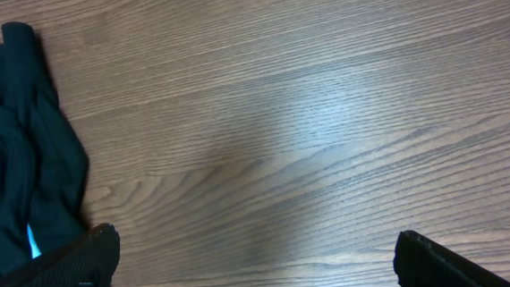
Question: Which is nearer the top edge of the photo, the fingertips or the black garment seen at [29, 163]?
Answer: the black garment seen at [29, 163]

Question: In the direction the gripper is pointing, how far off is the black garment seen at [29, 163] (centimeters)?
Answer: 19.8 cm

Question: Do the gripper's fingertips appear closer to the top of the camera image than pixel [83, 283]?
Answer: yes

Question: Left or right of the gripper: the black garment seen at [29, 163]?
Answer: left

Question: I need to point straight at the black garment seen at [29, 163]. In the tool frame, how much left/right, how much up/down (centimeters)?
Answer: 24.9 cm left, then 9.0 cm down

